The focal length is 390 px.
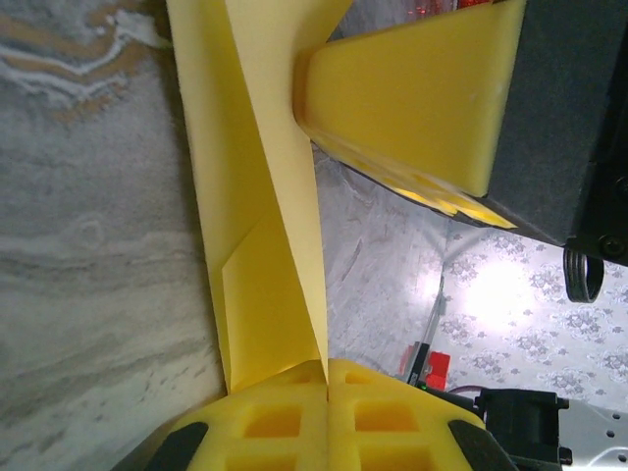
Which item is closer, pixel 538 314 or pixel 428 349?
pixel 428 349

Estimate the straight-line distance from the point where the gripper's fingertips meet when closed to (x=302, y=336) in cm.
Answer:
1.5

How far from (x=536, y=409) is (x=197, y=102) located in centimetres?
41.4

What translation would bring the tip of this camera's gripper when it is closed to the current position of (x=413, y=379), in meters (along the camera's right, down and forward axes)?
(0.104, 0.125, 0.335)

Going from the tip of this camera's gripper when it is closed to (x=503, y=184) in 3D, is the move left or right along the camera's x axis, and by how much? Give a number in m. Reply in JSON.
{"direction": "right", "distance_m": 0.035}

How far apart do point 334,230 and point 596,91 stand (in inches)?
3.08

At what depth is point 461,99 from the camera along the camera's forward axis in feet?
0.226

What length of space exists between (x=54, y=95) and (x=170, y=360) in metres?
0.044

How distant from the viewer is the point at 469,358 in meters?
0.712

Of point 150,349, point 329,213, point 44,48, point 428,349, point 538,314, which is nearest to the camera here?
point 44,48

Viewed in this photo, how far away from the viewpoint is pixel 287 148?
3.10 inches

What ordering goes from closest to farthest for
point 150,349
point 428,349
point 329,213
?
point 150,349
point 329,213
point 428,349

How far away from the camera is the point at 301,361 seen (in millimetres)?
89

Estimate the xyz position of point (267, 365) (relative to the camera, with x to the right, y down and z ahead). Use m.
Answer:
(-0.011, 0.028, 0.084)

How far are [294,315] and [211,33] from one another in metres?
0.056

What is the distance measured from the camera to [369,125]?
75 mm

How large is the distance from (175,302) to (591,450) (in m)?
0.398

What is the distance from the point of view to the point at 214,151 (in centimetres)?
6.4

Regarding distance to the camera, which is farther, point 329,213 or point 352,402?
point 329,213

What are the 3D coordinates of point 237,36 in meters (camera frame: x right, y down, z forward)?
(-0.013, -0.032, 0.061)

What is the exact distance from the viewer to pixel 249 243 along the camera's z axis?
7.3cm

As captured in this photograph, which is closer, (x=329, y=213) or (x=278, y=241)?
(x=278, y=241)

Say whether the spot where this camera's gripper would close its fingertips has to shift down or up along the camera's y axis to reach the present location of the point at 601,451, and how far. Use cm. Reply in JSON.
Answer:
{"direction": "down", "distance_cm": 14.5}

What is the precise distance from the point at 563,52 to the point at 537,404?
38.3 cm

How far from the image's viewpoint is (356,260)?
0.524 feet

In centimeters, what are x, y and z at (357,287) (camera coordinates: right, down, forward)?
(1.7, 2.2, 16.7)

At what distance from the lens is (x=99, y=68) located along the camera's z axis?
0.046m
